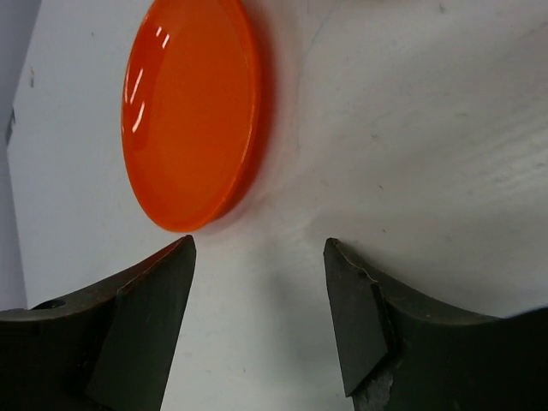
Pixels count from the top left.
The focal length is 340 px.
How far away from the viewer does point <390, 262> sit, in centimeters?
That's 12.9 centimeters.
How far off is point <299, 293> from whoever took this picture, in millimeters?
I'd estimate 160 millimeters.
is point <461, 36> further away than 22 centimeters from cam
No
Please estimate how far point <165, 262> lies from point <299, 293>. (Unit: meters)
My estimate is 0.071 meters.
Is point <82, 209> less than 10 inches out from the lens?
No
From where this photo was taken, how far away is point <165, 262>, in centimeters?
The camera is 11.3 centimeters from point <165, 262>.
